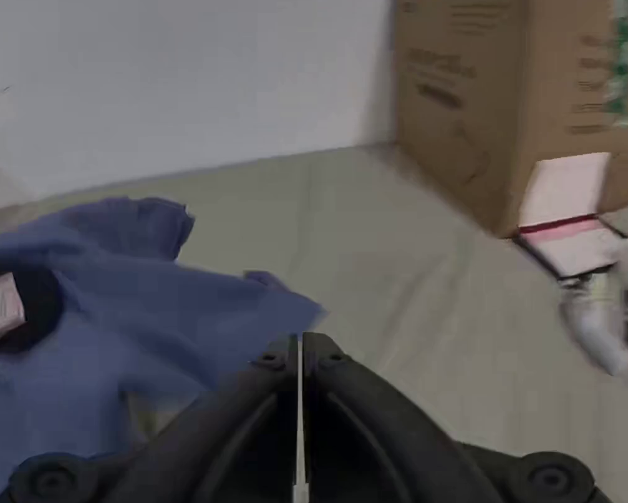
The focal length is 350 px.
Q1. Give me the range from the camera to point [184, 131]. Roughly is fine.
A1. About 96 centimeters.

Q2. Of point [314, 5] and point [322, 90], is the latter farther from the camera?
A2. Yes.

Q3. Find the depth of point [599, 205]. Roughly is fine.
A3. About 62 centimeters.

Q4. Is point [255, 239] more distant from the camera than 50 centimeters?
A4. Yes.

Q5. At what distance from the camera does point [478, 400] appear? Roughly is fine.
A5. About 37 centimeters.

